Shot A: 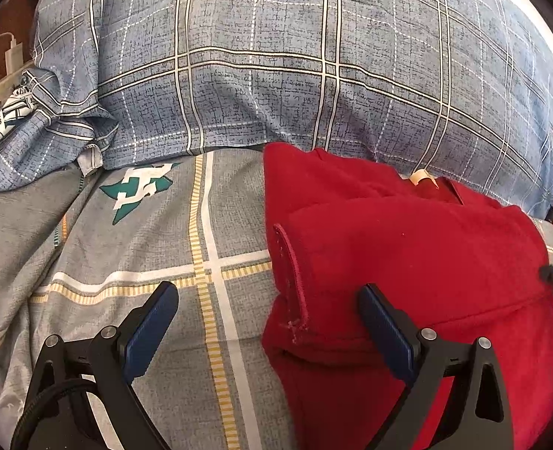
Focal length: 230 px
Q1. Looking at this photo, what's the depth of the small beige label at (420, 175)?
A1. approximately 23.3cm

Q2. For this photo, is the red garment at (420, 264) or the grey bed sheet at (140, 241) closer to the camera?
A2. the red garment

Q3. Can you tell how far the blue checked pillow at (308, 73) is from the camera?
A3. approximately 18.2cm

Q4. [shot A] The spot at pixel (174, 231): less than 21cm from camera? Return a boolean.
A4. true

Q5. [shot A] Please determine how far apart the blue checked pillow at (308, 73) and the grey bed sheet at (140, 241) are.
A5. approximately 20.4cm

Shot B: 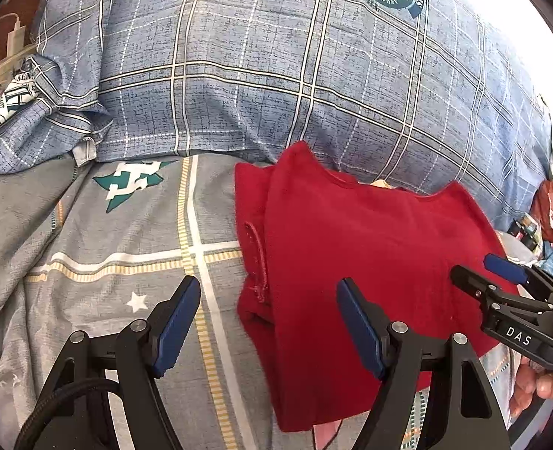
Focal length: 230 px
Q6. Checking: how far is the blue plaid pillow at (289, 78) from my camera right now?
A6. approximately 21.5cm

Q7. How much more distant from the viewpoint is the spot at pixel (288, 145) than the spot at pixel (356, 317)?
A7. approximately 18.5cm

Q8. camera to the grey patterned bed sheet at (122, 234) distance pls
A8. approximately 16.0cm

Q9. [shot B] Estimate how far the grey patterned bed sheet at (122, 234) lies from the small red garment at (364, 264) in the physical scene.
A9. approximately 18.9cm

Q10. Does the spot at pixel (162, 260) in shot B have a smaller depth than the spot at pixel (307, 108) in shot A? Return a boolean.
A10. true

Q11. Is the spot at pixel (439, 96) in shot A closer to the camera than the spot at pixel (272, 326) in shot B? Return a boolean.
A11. false

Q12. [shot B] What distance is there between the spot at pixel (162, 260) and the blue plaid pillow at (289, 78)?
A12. approximately 22.1cm

